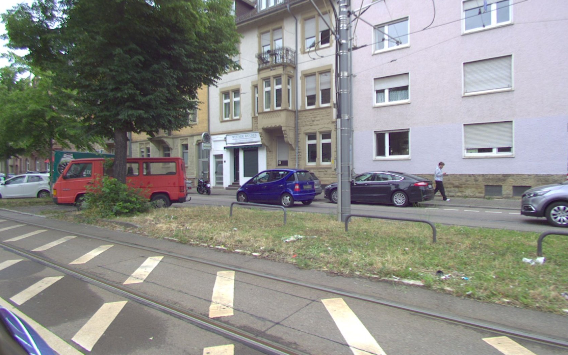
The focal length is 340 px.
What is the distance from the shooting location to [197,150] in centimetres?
2805

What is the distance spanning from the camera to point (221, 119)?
26092mm

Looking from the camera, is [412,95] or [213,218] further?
[412,95]

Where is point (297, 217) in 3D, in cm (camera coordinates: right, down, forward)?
(38, 111, 982)

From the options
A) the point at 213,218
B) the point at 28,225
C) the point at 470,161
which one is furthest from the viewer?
the point at 470,161

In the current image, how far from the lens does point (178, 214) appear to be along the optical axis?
1009 centimetres

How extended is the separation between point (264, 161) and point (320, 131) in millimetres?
4790

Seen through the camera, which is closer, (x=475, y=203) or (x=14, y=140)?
(x=475, y=203)

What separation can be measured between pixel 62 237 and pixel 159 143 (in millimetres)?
24033

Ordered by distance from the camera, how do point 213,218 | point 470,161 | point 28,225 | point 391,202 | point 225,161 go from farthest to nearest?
point 225,161, point 470,161, point 391,202, point 28,225, point 213,218

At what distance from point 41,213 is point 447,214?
14.4 m

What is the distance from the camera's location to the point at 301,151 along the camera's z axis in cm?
2155

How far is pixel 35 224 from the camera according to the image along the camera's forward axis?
10555mm

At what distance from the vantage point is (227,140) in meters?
25.6

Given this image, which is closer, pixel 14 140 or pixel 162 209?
pixel 162 209

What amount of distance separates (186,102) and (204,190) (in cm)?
1071

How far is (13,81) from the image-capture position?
21761 millimetres

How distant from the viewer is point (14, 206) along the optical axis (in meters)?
16.0

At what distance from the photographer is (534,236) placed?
640 centimetres

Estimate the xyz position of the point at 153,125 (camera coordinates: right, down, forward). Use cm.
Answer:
(-421, -165, 1097)

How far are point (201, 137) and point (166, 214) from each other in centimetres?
1819

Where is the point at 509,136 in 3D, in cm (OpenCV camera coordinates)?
(1013, -177, 1479)

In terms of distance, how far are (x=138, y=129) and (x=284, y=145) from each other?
11.8m
